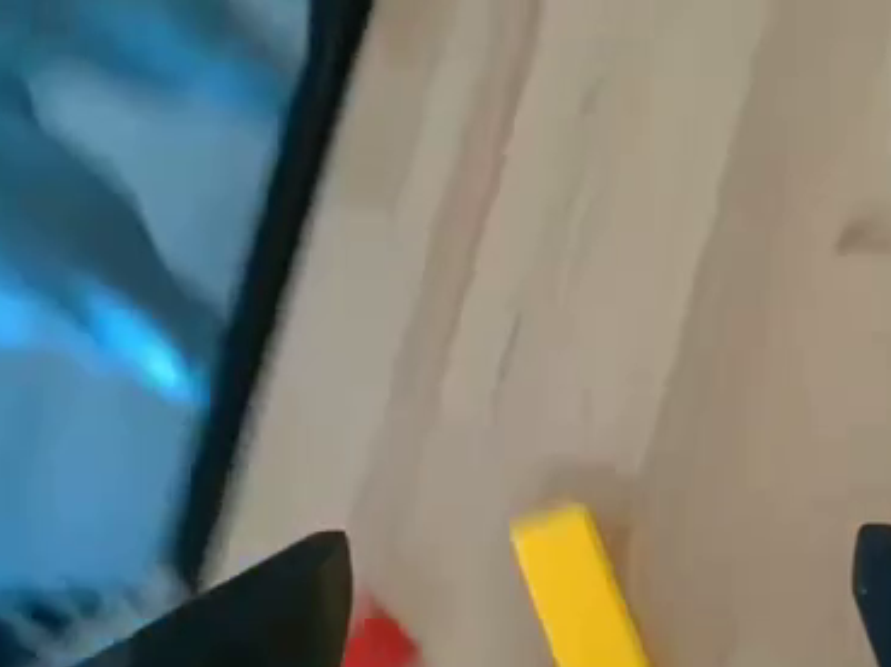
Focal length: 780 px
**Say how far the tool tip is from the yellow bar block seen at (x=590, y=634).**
172 millimeters

